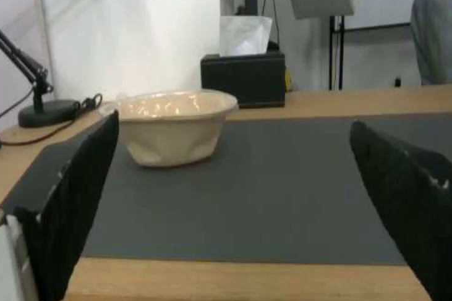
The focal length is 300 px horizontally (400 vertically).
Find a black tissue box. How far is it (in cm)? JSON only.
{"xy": [253, 78], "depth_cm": 70.6}
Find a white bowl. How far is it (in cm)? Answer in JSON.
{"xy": [168, 128], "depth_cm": 42.0}
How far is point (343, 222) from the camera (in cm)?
32.6
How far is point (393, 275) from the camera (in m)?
0.260
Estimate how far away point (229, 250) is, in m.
0.302
